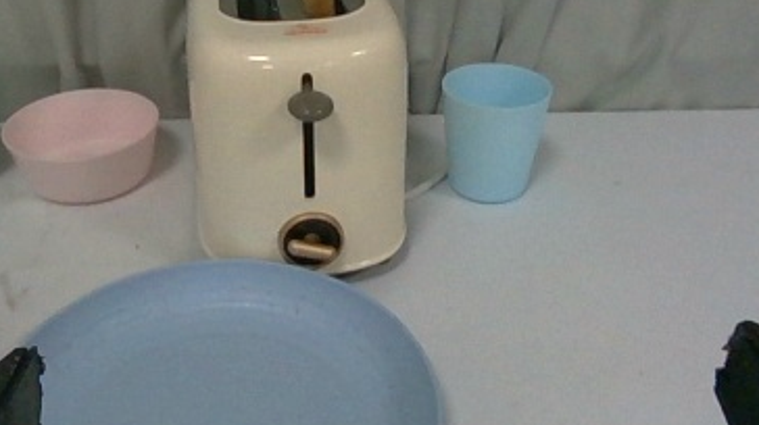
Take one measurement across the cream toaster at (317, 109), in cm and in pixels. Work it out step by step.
Actual size ≈ 12.5 cm
Endpoints: (192, 109), (405, 109)
Apparent size = 405 - 192 = 213 px
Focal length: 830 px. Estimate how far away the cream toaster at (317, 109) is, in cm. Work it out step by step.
Depth = focal length × actual size / apparent size = 830 × 12.5 / 213 = 48.7 cm
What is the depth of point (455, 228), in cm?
58.2
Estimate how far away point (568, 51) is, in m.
0.685
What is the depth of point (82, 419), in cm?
42.6
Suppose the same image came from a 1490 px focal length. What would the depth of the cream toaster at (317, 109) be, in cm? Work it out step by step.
Depth = focal length × actual size / apparent size = 1490 × 12.5 / 213 = 87.4 cm
